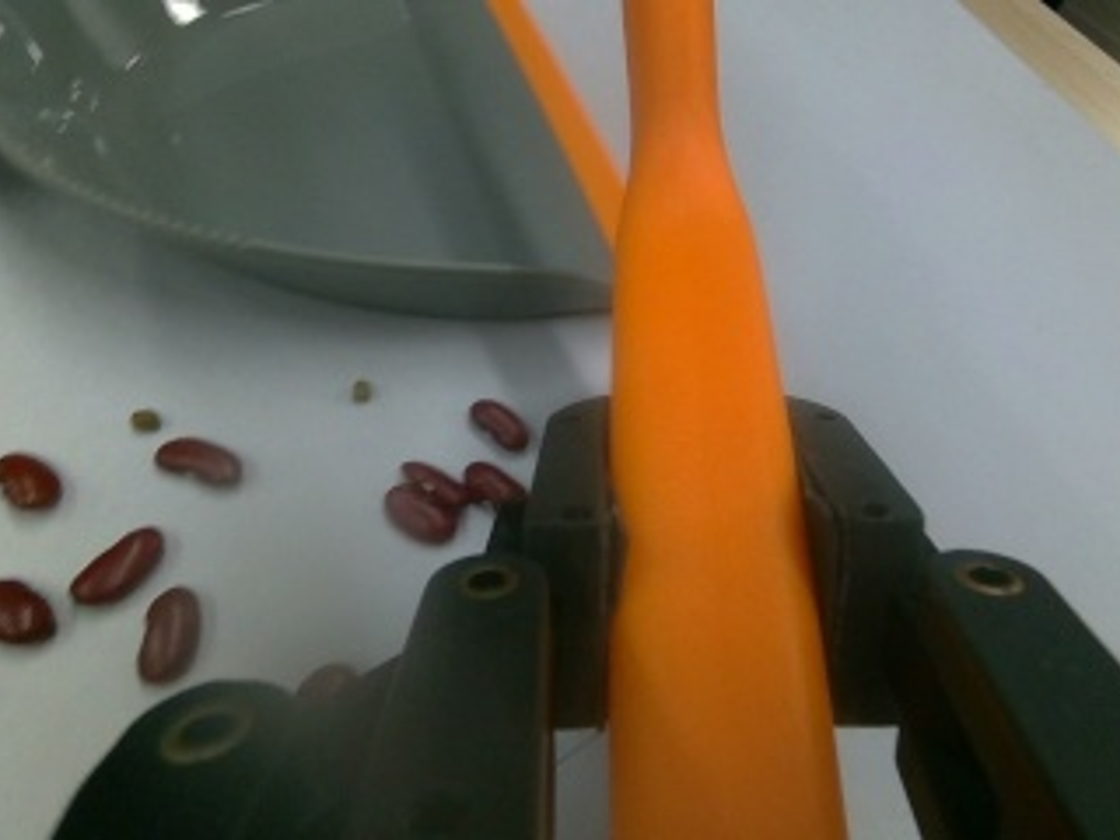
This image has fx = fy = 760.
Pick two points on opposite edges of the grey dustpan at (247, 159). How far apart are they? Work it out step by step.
Physical size ≈ 14.3 cm
Edges: (8, 159), (610, 159)
Size in the image = 610 - 8 = 602 px
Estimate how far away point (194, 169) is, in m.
0.20
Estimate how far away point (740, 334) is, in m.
0.09
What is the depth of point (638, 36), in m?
0.09
